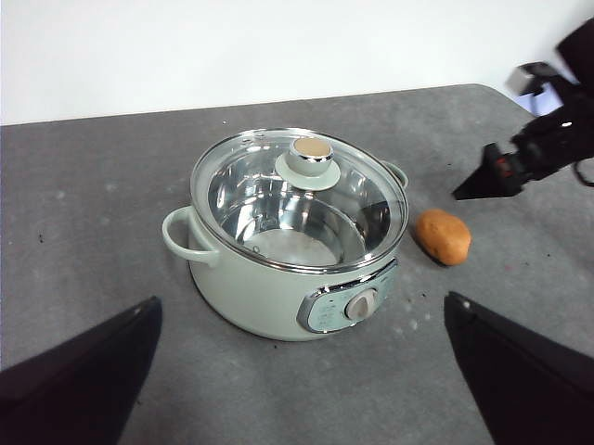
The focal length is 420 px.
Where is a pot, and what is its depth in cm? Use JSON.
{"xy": [295, 218], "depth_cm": 59.0}
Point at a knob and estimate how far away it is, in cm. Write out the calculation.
Pixel: (362, 305)
Endpoints: (347, 317), (375, 296)
Size in the image = √((375 - 347)² + (317 - 296)²) = 35 px
Physical size ≈ 3.6 cm
Distance = focal length × physical size / size in the image = 420 × 3.6 / 35 = 43.2 cm
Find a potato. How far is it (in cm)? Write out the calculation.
Pixel: (444, 236)
Endpoints: (416, 223), (467, 249)
Size in the image = √((467 - 416)² + (249 - 223)²) = 57 px
Physical size ≈ 8.3 cm
Distance = focal length × physical size / size in the image = 420 × 8.3 / 57 = 61.2 cm
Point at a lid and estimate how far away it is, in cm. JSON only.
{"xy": [298, 199], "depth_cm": 57.0}
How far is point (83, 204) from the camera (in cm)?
58.0
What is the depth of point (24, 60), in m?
0.631
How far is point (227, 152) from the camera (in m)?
0.481
